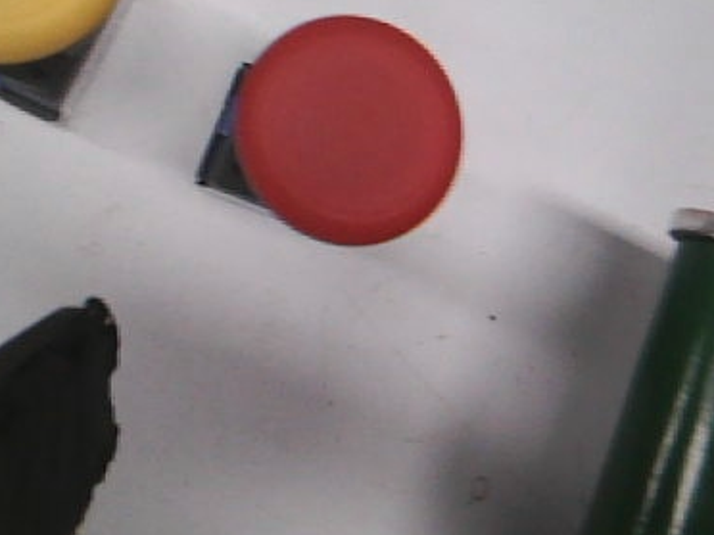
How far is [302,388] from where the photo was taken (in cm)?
23.0

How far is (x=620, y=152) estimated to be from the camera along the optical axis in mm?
246

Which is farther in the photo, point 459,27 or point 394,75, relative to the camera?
point 459,27

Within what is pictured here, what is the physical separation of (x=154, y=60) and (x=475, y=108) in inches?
3.12

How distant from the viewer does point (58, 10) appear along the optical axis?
14.4cm

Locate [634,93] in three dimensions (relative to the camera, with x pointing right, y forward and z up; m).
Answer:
(0.075, 0.247, 0.047)

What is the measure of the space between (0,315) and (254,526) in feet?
0.24

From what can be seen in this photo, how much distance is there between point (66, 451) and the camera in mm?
101

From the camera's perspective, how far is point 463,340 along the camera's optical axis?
0.24 metres

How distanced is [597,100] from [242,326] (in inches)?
4.30

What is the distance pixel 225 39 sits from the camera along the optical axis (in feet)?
0.73

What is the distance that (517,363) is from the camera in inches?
9.51

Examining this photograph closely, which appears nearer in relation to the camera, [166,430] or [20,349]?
[20,349]

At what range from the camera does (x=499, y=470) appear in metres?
0.24

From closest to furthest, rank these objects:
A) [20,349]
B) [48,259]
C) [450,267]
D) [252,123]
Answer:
[20,349] → [252,123] → [48,259] → [450,267]

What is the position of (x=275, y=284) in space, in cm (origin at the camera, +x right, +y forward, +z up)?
(-1.9, 22.8, -0.4)

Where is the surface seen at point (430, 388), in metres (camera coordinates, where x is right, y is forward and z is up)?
(0.018, 0.237, -0.030)

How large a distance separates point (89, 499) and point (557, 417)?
6.27 inches

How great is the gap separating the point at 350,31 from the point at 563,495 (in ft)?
0.47

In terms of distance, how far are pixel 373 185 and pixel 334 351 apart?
0.08 m

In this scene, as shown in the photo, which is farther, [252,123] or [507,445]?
[507,445]

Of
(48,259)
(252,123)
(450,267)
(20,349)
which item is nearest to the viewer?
(20,349)

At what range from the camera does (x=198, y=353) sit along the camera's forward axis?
224 millimetres
